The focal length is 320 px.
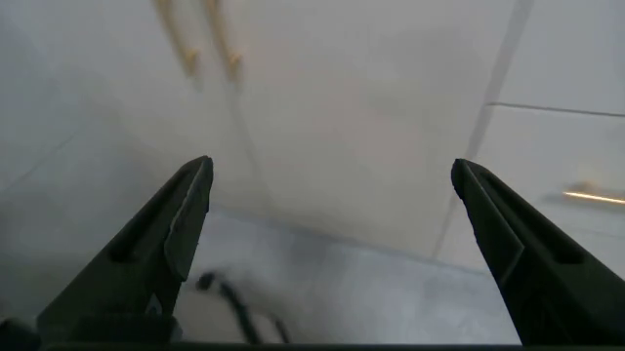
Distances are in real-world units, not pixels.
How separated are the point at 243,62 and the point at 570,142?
43.6 centimetres

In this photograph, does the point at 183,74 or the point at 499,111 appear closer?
the point at 499,111

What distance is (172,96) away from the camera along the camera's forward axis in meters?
0.576

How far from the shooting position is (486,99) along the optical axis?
14.62 inches

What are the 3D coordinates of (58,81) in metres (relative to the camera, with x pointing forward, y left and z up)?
(0.669, 0.535, 0.203)

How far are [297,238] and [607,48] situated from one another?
73.0 centimetres

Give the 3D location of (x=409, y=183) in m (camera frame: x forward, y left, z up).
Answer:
(0.537, -0.170, -0.013)

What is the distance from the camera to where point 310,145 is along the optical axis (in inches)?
21.75

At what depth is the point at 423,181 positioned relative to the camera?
1.716 feet

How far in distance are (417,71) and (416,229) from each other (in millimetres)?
366

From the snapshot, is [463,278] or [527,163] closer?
[527,163]

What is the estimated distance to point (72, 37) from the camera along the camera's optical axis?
53.9 cm

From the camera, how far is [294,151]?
584mm

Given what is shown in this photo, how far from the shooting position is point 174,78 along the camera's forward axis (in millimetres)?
538

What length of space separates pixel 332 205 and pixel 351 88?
31.5 cm

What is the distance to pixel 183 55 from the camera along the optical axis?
483 millimetres

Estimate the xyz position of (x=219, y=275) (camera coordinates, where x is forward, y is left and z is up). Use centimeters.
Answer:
(86.9, 24.7, -27.3)

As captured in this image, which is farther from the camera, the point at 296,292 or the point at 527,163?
the point at 296,292

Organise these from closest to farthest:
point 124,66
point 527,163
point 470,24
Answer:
1. point 470,24
2. point 527,163
3. point 124,66

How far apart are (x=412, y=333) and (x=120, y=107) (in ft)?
2.605

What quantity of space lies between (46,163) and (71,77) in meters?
0.201

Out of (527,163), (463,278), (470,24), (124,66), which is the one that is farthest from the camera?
(463,278)

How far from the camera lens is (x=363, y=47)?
1.230ft
